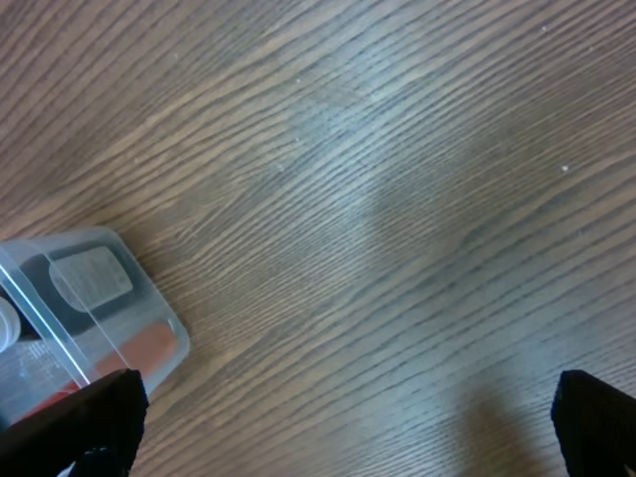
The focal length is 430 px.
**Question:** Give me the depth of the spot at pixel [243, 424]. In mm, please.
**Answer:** 327 mm.

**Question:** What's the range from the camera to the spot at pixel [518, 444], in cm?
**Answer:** 28.2 cm.

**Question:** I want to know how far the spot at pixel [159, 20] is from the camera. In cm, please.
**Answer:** 27.5 cm.

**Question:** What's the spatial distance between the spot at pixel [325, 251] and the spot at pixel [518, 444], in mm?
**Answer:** 185 mm.

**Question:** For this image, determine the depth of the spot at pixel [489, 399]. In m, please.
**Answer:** 0.279 m.

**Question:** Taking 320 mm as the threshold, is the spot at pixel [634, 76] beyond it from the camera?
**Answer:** No.

